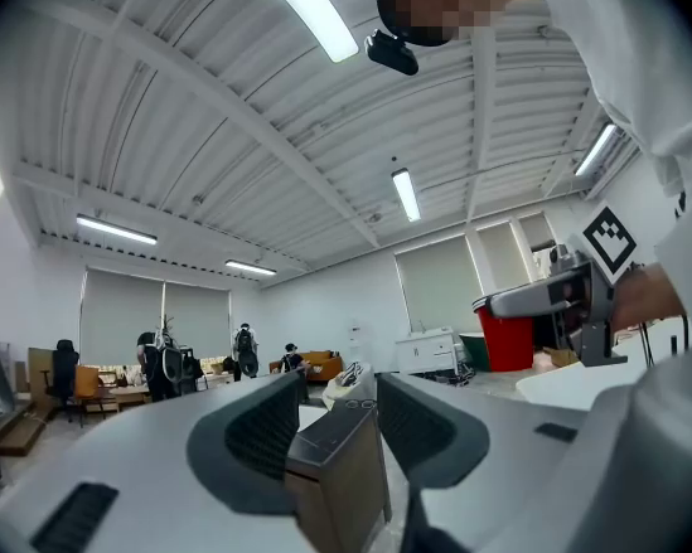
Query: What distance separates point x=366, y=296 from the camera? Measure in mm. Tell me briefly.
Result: The range from the camera to point x=366, y=296 is 4203 mm.
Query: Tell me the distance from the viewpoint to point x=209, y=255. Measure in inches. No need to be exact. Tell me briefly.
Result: In camera coordinates, point x=209, y=255 has a depth of 134 in.
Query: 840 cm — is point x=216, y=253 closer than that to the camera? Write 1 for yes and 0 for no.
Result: 1
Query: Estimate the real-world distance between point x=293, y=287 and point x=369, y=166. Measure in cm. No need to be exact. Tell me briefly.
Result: Point x=293, y=287 and point x=369, y=166 are 381 cm apart.
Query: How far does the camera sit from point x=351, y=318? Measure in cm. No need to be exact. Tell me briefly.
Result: Measured from the camera, point x=351, y=318 is 424 cm away.
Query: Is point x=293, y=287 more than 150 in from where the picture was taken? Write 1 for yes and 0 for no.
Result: 1
